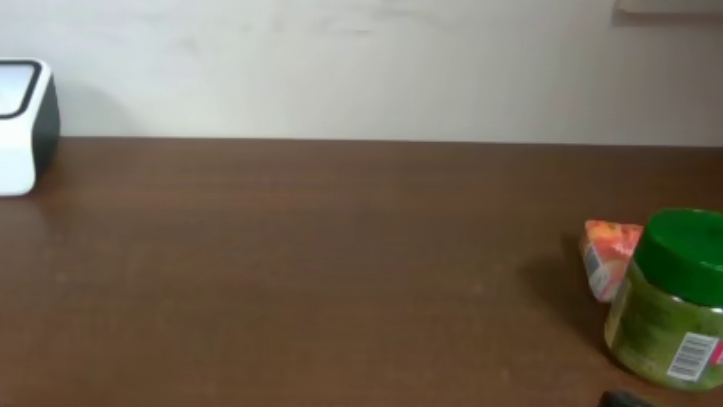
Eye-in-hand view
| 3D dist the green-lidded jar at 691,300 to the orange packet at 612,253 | 4.4 inches. |
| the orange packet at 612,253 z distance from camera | 16.9 inches. |
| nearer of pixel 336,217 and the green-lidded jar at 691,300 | The green-lidded jar at 691,300. |
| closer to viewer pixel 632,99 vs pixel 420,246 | Pixel 420,246. |
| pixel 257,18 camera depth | 22.6 inches. |
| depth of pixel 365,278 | 16.7 inches. |
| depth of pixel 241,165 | 22.5 inches. |
